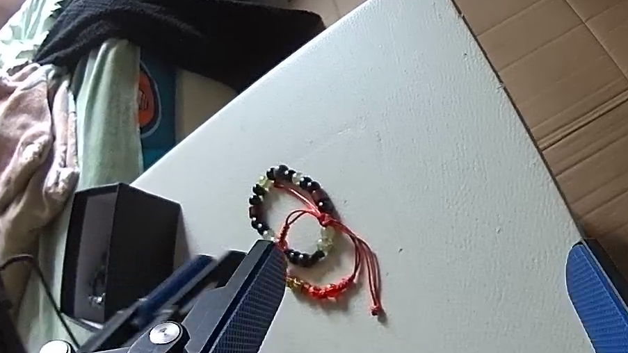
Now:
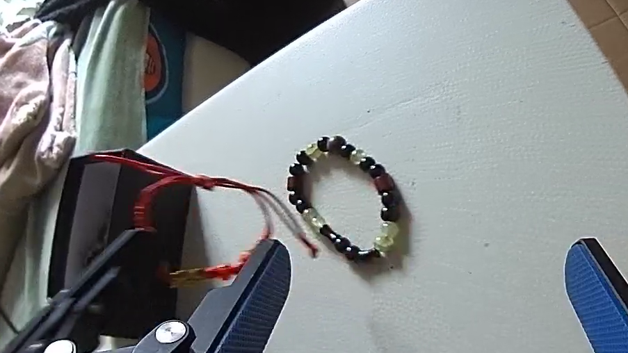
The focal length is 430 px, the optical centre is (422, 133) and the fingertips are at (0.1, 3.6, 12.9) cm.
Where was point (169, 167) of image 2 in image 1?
[158, 197]
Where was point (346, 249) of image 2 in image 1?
[308, 265]
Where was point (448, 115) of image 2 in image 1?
[372, 142]
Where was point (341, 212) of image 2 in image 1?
[294, 233]
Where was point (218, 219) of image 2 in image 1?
[202, 240]
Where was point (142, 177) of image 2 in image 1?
[136, 207]
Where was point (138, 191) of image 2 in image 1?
[133, 220]
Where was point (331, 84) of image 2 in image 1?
[282, 120]
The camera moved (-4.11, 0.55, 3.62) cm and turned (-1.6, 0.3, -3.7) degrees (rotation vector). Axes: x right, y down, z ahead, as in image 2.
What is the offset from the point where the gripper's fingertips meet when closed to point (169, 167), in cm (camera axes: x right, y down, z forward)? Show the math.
Match in image 1: (158, 197)
Lens distortion: too large to triangulate
Depth by eye ~ 27.5 cm
Right of the camera ~ -18.6 cm
Down from the camera ~ 2.5 cm
From the fingertips = (right, down, depth) - fingertips = (-18.6, 2.5, 27.5) - (0.1, 3.6, 12.9) = (-18.7, -1.1, 14.6) cm
Is that point where the fingertips would close? no
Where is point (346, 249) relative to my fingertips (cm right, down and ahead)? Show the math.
Match in image 1: (308, 265)
Lens distortion: too large to triangulate
Depth by eye ~ 19.5 cm
Right of the camera ~ -3.6 cm
Down from the camera ~ 5.5 cm
From the fingertips = (right, down, depth) - fingertips = (-3.6, 5.5, 19.5) - (0.1, 3.6, 12.9) = (-3.7, 1.9, 6.6) cm
Is that point where the fingertips would close? no
